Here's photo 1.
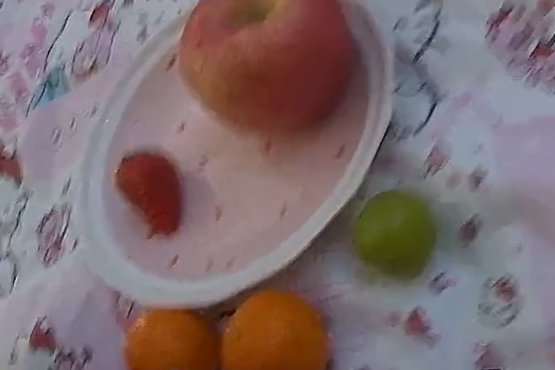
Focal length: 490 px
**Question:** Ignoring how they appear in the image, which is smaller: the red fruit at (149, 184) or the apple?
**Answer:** red fruit

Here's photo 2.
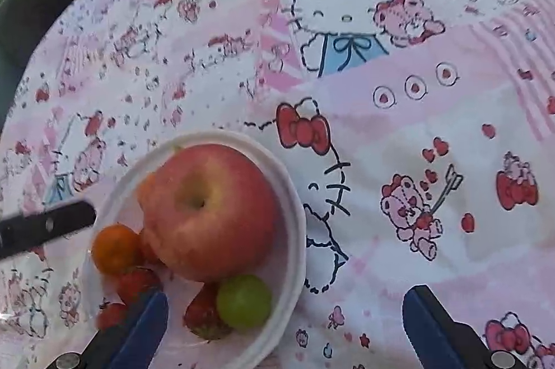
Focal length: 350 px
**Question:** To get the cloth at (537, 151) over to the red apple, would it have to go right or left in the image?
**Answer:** left

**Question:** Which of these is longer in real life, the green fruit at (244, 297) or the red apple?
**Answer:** red apple

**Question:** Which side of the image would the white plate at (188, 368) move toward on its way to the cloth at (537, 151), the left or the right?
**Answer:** right

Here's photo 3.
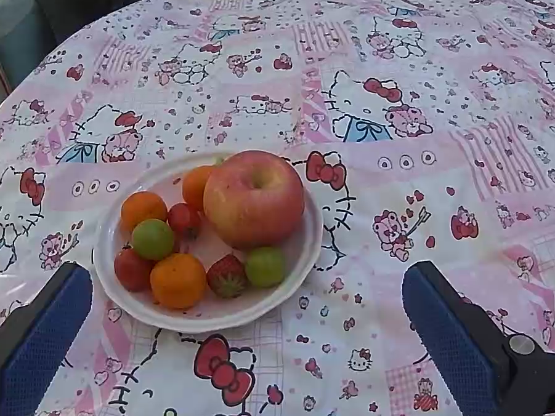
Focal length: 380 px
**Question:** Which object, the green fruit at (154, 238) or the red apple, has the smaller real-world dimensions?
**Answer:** green fruit

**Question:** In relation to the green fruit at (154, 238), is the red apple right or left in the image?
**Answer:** right

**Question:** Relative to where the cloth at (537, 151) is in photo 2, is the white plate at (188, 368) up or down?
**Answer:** down

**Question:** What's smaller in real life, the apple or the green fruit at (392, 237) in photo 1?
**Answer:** green fruit

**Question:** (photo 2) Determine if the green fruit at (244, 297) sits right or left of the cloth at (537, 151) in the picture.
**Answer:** left

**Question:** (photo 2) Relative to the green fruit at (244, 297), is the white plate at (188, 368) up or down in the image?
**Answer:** down

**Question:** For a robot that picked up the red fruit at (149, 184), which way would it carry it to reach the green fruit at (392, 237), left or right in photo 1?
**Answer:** right

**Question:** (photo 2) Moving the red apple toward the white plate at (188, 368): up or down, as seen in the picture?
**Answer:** down

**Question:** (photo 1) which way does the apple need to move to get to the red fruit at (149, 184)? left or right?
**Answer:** left

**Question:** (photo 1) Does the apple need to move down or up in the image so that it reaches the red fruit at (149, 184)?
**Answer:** down

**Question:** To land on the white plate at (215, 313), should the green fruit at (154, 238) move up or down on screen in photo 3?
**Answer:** down

